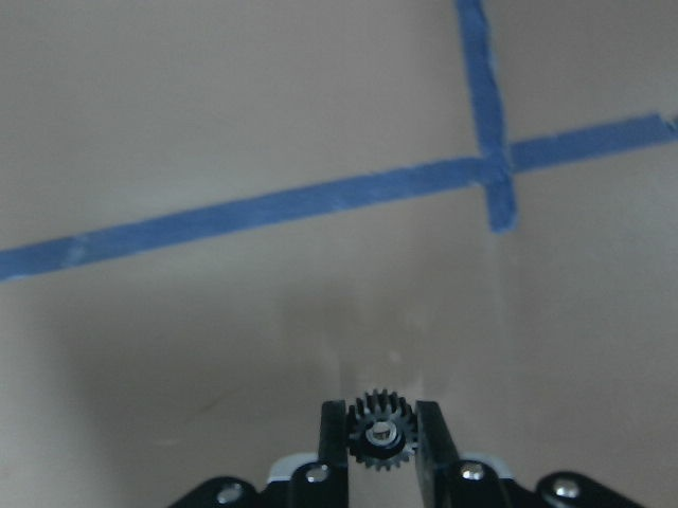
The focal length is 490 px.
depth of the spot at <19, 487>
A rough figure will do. About 179 millimeters
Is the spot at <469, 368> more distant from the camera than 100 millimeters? Yep
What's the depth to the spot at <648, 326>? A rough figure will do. About 173 millimeters
